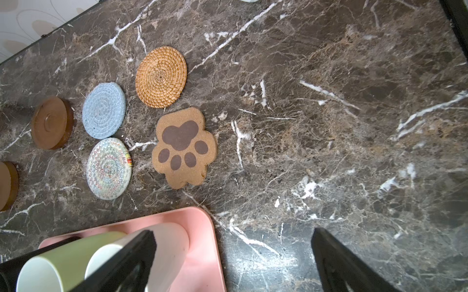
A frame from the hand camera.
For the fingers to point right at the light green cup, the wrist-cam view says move down.
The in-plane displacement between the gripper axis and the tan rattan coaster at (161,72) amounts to 131 mm left and 66 mm up.
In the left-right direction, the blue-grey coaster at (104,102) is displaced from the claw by 254 mm left.
